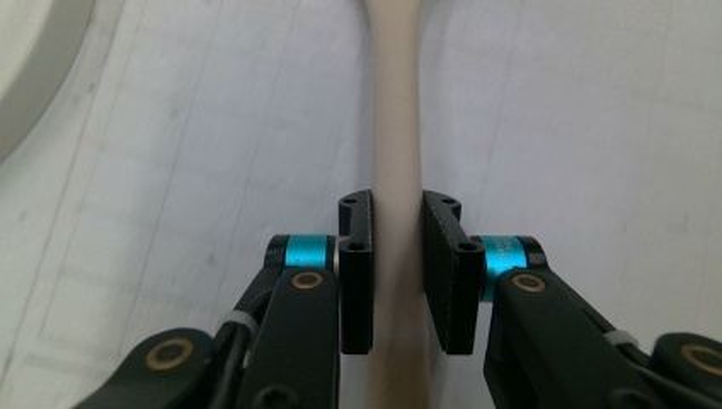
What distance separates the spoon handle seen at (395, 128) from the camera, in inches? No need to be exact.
4in
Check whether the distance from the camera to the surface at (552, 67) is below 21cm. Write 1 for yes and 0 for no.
1
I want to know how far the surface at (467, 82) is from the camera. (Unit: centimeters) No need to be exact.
12cm
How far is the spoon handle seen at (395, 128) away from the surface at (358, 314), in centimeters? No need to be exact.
5cm
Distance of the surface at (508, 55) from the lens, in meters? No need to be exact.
0.12m
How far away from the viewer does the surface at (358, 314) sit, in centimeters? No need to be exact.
7cm
